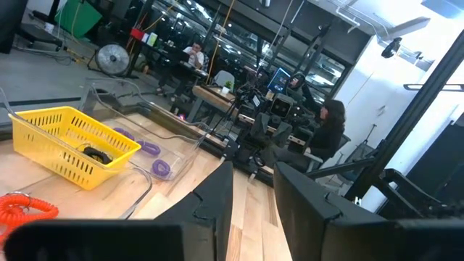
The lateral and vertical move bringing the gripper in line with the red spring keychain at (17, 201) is 246 millimeters left and 101 millimeters down.
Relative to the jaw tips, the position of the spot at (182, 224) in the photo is lower.
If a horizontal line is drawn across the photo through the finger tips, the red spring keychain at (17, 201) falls below it.
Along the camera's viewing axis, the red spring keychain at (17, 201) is 252 millimeters out.
